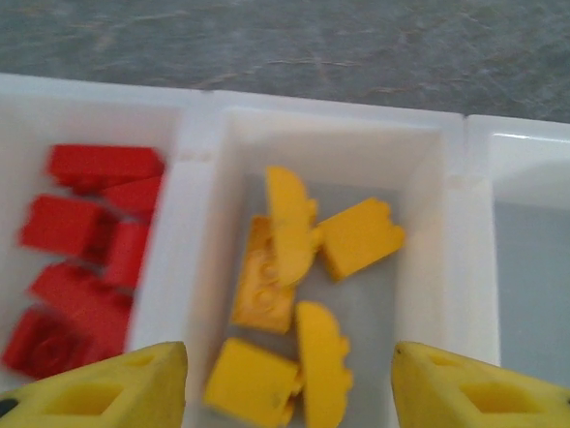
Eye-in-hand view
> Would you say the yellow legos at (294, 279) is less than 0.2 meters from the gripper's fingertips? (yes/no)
Yes.
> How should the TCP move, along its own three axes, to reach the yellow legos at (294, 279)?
0.003 meters to the right, 0.034 meters down, 0.083 meters forward.
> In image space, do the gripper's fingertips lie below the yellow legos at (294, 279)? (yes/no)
Yes.
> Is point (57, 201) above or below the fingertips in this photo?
Above.
